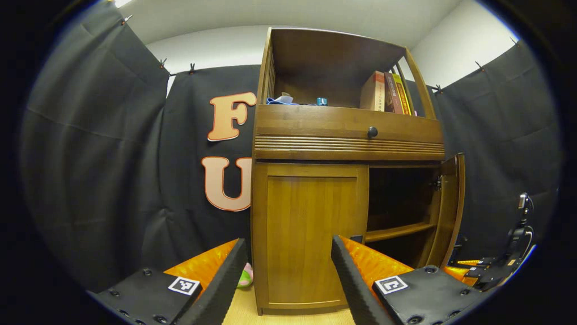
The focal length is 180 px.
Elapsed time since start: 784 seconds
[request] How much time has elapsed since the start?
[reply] 784 seconds
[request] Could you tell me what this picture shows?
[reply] A fisheye view of a wooden cabinet with one lower door open and books on its upper shelf, in front of black curtains, with two gripper fingers in the foreground.
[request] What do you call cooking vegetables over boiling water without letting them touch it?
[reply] Steaming
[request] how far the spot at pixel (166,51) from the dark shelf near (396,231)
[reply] approx. 274.4 centimetres
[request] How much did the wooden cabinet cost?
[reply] The photo can't tell me that.
